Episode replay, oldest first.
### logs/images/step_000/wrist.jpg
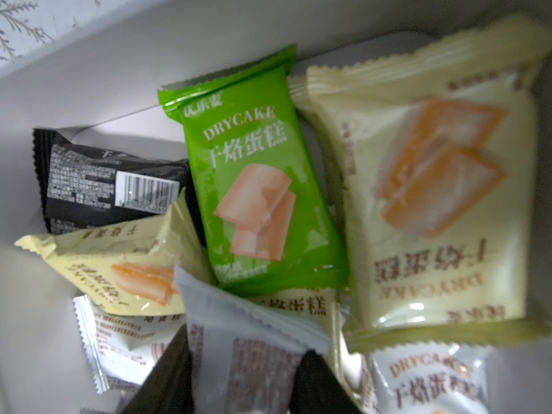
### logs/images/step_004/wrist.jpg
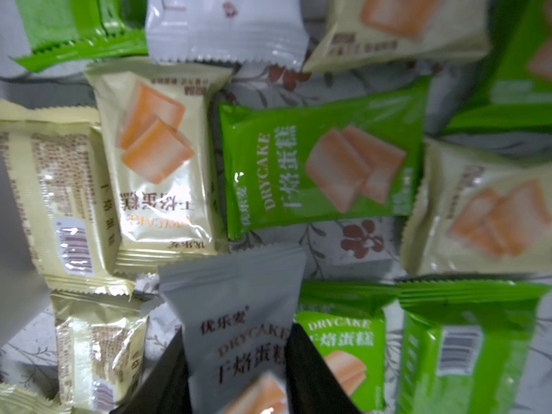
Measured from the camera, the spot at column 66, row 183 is eight centimetres away.
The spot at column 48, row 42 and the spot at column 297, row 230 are twelve centimetres apart.
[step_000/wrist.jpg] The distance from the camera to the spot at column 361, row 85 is seven centimetres.
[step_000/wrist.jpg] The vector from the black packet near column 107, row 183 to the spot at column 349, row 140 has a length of ten centimetres.
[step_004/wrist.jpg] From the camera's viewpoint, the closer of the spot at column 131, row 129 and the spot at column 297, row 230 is the spot at column 131, row 129.
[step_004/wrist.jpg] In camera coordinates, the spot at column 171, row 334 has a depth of thirteen centimetres.
